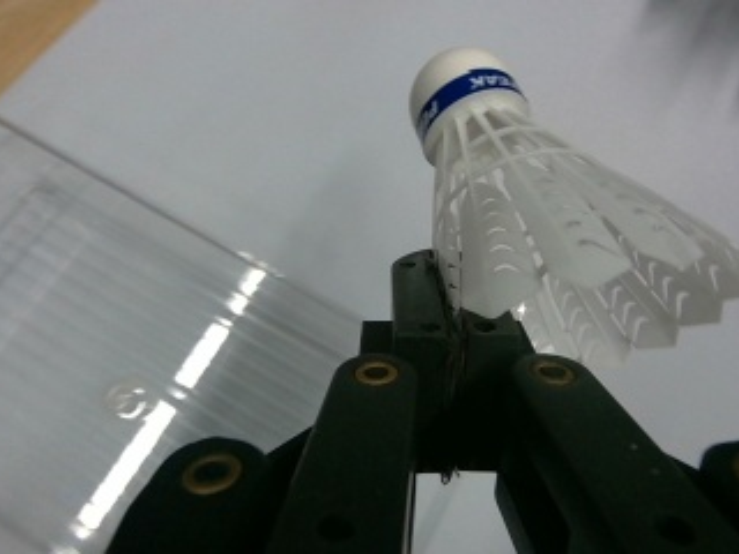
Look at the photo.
What is the direct line distance between the spot at (x=77, y=488) and the spot at (x=271, y=88)?
(1) 174 mm
(2) 356 mm
(3) 249 mm
-> 3
What is the direct line distance between the spot at (x=56, y=111) and the spot at (x=218, y=158)?
(1) 190 mm
(2) 106 mm
-> 2
What is the direct line distance between the spot at (x=213, y=478) and the spot at (x=77, y=135)?
(1) 488 mm
(2) 316 mm
-> 2
the depth at the spot at (x=213, y=478)?
(1) 33 mm
(2) 18 mm
(3) 108 mm
(4) 59 mm
-> 4
I'd like the distance from the camera to the spot at (x=218, y=158).
(1) 82 mm
(2) 159 mm
(3) 593 mm
(4) 307 mm
-> 4
What's the camera depth reading for the spot at (x=107, y=504)?
(1) 242 mm
(2) 143 mm
-> 1
